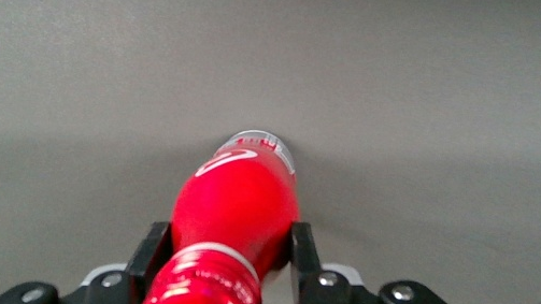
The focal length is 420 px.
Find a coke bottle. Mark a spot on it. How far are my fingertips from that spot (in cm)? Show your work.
Where the fingertips would meet: pixel (225, 243), depth ≈ 15.5 cm
Coke bottle: pixel (230, 235), depth ≈ 12.8 cm
Forward = object depth - fingertip depth = 12.8 - 15.5 = -2.7 cm
Right of the fingertips ≈ 0.3 cm
Down from the fingertips ≈ -1.2 cm
Straight-line distance = √(forward² + right² + down²) = √((-2.7)² + 0.3² + (-1.2)²) = 3.0 cm
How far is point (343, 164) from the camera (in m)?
0.271
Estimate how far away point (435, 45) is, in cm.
26.7
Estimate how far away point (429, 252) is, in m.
0.270
